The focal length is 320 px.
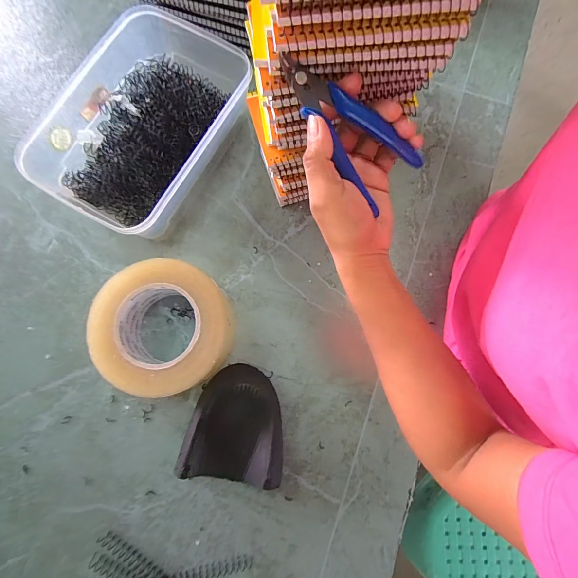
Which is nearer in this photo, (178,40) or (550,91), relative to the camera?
(178,40)

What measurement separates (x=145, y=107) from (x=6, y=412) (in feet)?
1.207

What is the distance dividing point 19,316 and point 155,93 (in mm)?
299

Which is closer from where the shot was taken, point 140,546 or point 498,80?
point 140,546

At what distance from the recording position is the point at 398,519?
322 millimetres

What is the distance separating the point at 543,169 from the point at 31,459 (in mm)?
520

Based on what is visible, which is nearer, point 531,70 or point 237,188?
point 237,188

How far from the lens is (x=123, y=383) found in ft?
0.964

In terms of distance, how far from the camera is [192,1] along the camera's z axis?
371 mm

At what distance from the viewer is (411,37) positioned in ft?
0.700

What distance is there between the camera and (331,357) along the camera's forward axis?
349 millimetres

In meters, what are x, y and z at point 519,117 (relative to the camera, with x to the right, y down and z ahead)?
(0.991, -0.736, 1.379)

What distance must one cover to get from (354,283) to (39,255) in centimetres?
36.3

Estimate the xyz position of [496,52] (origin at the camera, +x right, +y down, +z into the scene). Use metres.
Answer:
(0.272, -0.311, 0.421)

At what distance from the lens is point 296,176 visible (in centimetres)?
34.2

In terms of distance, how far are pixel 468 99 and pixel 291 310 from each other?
1.164ft

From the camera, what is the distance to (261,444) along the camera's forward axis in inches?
11.97

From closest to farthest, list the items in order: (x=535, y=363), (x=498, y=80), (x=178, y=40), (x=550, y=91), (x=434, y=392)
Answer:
(x=535, y=363) < (x=434, y=392) < (x=178, y=40) < (x=498, y=80) < (x=550, y=91)

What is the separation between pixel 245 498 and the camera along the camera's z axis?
32.6 centimetres

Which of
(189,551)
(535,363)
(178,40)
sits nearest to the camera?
(535,363)

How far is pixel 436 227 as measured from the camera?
38.0 centimetres

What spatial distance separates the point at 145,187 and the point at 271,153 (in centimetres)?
14.7

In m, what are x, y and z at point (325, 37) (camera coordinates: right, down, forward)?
(0.024, -0.165, 0.211)
